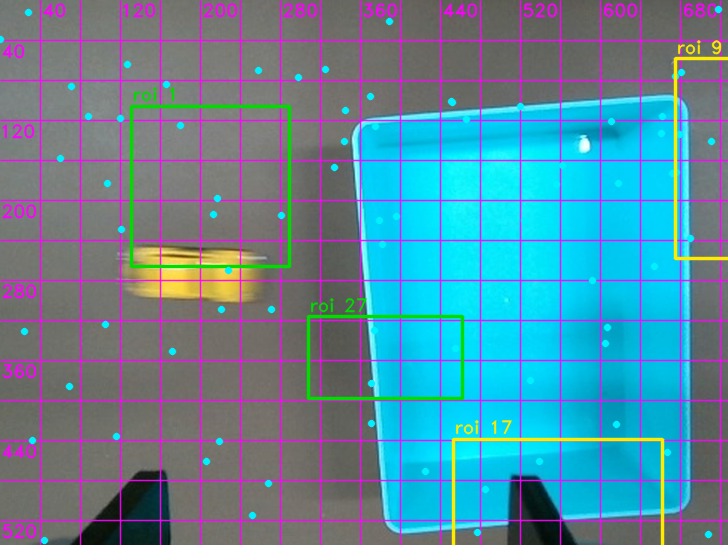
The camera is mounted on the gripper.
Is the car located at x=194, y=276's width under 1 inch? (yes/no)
No.
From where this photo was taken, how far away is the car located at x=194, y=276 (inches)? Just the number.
20.1
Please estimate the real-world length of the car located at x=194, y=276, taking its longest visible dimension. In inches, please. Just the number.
5.2
